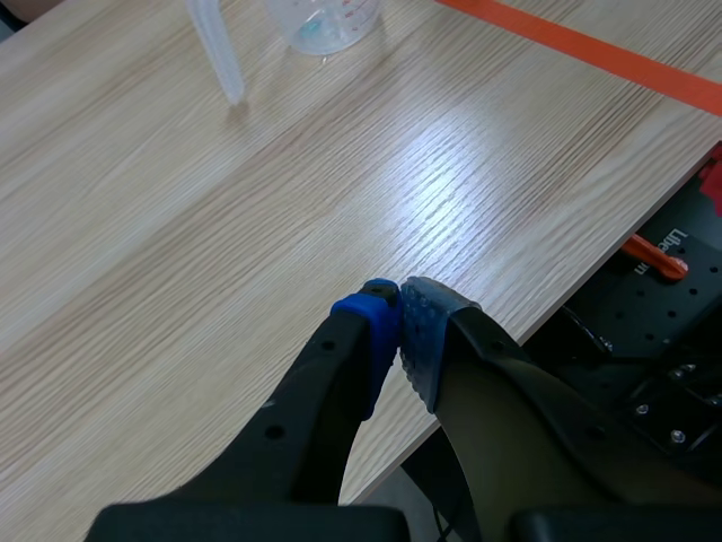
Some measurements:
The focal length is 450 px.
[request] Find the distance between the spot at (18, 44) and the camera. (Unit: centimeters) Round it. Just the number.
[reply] 46
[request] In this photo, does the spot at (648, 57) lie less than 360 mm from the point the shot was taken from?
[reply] Yes
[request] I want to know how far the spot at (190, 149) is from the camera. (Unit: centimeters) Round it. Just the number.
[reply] 31
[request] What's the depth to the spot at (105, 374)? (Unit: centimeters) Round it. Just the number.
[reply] 24
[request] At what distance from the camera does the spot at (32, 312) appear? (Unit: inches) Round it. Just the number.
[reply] 11
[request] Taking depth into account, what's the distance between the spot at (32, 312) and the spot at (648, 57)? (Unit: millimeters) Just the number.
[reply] 396
